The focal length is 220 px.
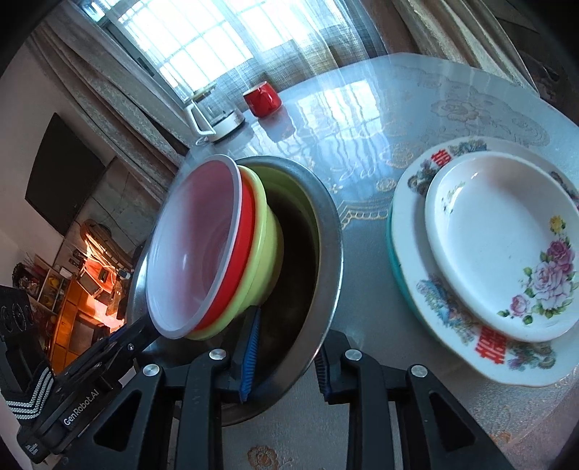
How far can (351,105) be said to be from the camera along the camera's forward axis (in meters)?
0.344

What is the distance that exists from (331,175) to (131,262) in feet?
6.075

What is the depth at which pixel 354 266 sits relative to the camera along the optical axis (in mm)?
169

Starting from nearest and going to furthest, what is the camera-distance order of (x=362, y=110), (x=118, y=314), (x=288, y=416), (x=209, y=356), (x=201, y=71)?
1. (x=209, y=356)
2. (x=288, y=416)
3. (x=362, y=110)
4. (x=201, y=71)
5. (x=118, y=314)

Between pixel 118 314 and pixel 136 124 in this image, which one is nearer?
pixel 136 124

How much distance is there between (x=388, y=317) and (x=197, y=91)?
27.73 inches

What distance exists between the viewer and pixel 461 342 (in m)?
0.073

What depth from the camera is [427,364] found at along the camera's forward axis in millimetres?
104

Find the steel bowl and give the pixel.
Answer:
(318, 231)

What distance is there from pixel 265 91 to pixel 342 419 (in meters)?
0.648

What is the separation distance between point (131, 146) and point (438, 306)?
1.326m

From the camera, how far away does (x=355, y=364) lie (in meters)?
0.068

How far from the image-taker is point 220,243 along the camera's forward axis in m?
0.168

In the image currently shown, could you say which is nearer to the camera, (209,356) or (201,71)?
(209,356)

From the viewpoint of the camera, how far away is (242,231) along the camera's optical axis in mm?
100

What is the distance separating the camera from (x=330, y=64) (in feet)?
2.504

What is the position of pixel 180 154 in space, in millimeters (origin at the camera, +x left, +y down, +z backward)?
(509, -474, -922)

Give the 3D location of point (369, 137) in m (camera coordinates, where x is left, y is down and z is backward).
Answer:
(-0.116, -0.155, -0.257)
